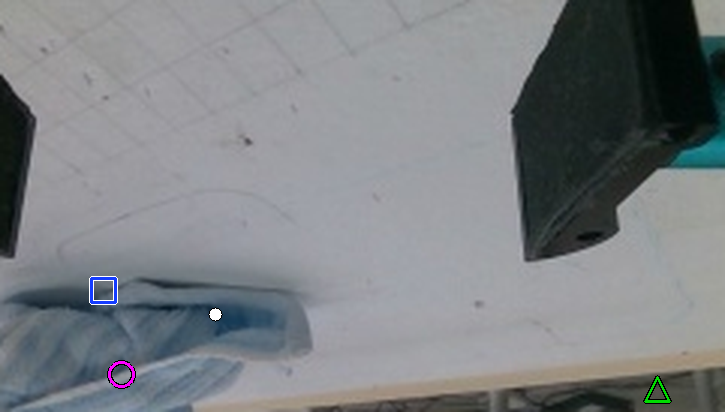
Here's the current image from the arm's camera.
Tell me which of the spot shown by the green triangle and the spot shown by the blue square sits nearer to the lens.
The spot shown by the blue square.
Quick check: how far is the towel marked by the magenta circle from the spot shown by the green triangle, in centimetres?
205.1 cm.
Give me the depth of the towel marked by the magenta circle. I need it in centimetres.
32.7 cm.
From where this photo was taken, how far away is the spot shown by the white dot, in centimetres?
34.6 cm.
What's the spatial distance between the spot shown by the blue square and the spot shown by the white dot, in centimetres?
7.4 cm.
